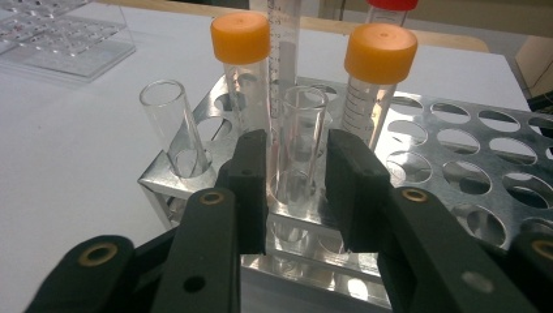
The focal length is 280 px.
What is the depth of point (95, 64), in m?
0.314
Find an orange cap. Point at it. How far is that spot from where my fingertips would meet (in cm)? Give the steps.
Where the fingertips would meet: at (298, 172), depth ≈ 11.2 cm
Orange cap: at (382, 42), depth ≈ 8.4 cm
Forward = object depth - fingertip depth = 8.4 - 11.2 = -2.8 cm
Right of the fingertips ≈ 2.3 cm
Down from the fingertips ≈ -4.0 cm
Total distance = √(forward² + right² + down²) = √((-2.8)² + 2.3² + (-4.0)²) = 5.4 cm
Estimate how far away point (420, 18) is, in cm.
132.3
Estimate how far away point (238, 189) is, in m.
0.076
